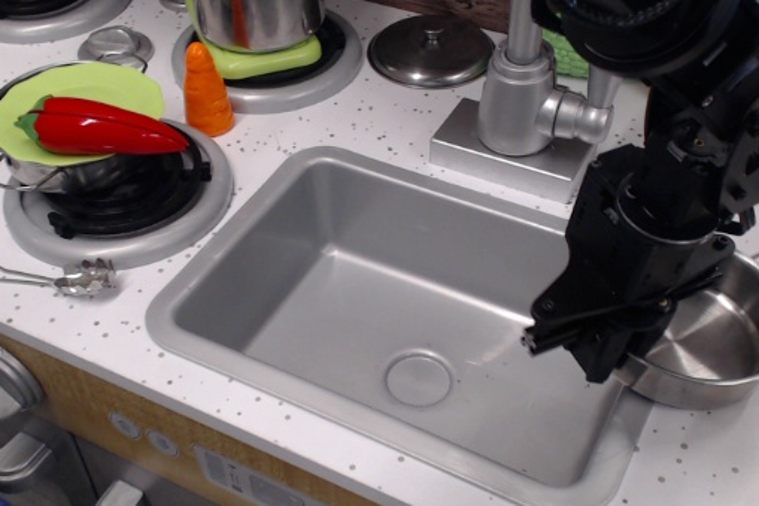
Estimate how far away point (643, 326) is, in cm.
41.0
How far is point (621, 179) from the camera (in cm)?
36.5
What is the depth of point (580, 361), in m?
0.43
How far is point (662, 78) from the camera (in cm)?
26.9
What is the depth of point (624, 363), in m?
0.43
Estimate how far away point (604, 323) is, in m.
0.39
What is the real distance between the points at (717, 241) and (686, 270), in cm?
2.6
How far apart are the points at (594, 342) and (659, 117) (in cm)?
10.6
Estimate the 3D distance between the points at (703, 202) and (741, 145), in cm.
4.0
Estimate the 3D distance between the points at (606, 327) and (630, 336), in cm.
3.8
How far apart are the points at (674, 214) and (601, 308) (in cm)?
5.6
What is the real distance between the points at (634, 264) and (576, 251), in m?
0.04
